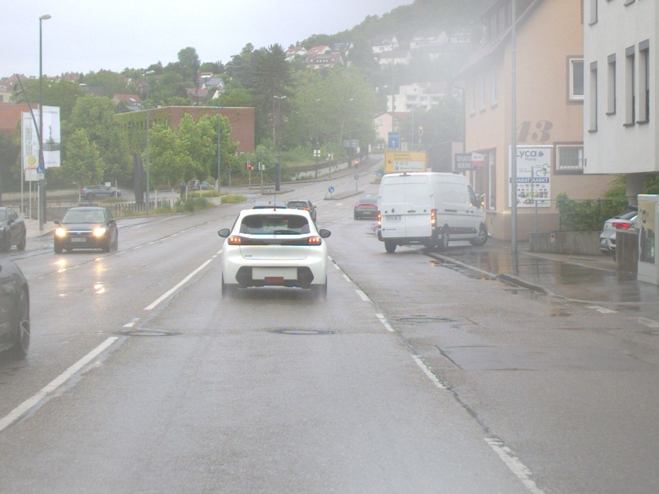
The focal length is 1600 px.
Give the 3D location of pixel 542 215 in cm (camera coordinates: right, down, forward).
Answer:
(766, -112, 5761)

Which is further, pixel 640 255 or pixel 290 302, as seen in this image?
pixel 640 255

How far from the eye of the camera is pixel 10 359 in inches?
607

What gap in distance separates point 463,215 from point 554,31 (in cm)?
975

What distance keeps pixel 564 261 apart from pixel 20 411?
154ft

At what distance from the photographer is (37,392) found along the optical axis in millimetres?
12985

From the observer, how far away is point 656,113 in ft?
118

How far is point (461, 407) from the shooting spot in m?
12.3

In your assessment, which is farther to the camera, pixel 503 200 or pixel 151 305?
pixel 503 200

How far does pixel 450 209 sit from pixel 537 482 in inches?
1625

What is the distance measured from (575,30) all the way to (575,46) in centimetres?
55

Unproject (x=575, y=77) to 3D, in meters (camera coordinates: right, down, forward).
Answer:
(8.80, -6.04, 57.36)

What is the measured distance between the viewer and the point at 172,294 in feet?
84.1

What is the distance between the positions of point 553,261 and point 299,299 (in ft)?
111

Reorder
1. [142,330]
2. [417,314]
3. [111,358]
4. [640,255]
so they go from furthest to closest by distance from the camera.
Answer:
[640,255] → [417,314] → [142,330] → [111,358]

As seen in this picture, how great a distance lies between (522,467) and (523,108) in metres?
48.8

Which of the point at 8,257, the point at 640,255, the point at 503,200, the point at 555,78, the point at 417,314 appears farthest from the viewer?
the point at 503,200

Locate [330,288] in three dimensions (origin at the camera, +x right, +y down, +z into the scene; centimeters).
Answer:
(2, 63, 2437)

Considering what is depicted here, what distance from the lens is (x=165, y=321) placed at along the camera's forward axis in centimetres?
2037

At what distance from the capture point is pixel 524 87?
57.4 metres

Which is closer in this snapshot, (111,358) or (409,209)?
(111,358)

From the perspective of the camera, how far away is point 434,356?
16195 mm

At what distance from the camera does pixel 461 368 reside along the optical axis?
1517 cm
